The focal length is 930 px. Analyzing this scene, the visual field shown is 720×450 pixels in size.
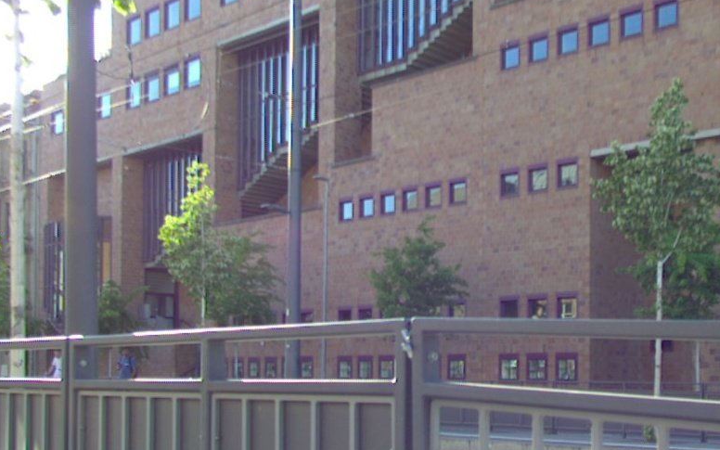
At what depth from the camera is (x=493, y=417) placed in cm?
1723

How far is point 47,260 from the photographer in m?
54.1

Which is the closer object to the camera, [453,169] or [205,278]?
[205,278]

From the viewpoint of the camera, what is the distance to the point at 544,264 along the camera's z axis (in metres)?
31.3

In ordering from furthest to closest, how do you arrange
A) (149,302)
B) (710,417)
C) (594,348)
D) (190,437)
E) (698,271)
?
1. (149,302)
2. (594,348)
3. (698,271)
4. (190,437)
5. (710,417)

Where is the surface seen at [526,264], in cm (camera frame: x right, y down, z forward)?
(582, 135, 3186)

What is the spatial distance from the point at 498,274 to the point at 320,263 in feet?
31.0

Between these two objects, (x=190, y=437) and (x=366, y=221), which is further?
(x=366, y=221)

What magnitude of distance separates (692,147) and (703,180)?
1.07 m

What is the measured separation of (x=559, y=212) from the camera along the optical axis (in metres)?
31.2

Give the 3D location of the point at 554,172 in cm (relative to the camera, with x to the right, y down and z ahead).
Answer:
(663, -173, 3151)

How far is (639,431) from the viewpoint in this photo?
15097mm

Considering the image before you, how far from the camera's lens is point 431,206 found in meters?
36.1

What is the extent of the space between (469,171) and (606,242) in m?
5.92

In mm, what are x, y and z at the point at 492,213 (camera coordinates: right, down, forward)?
(4786, -372, 33249)

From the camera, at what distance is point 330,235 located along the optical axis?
129 feet

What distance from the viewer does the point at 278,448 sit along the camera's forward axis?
1697 centimetres

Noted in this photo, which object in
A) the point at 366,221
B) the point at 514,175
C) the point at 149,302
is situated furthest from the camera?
the point at 149,302

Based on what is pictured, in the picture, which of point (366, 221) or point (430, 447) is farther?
point (366, 221)

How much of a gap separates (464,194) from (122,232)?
24.0m

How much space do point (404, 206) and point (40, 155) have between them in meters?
30.6

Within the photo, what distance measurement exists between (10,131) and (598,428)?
12.2 meters

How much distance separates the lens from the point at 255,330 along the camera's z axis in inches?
90.6
